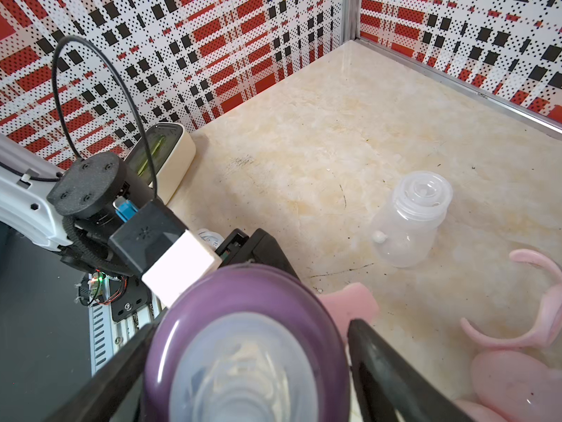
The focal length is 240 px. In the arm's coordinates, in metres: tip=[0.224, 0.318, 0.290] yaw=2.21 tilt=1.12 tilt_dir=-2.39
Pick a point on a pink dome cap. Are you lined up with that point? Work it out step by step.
Pink dome cap: at (524, 383)
Spot straight below the gripper: (252, 342)
Offset right in the picture ≈ 0.221 m
Offset up in the picture ≈ -0.004 m
Picture right, in the arm's axes = (cos(yaw), sin(yaw)) = (cos(2.21), sin(2.21)) = (-0.597, 0.803)
Picture up, in the arm's axes = (-sin(yaw), cos(yaw)) = (-0.803, -0.597)
Move = offset right × picture right + offset up × picture up = 0.221 × (-0.597, 0.803) + (-0.004) × (-0.803, -0.597) = (-0.129, 0.180) m
Target = tip + move = (0.224, 0.318) + (-0.129, 0.180) = (0.095, 0.498) m
Length of the move = √((-0.129)² + 0.180²) = 0.221 m
Lined up (within 0.02 m)? 0.221 ≥ 0.02, so no
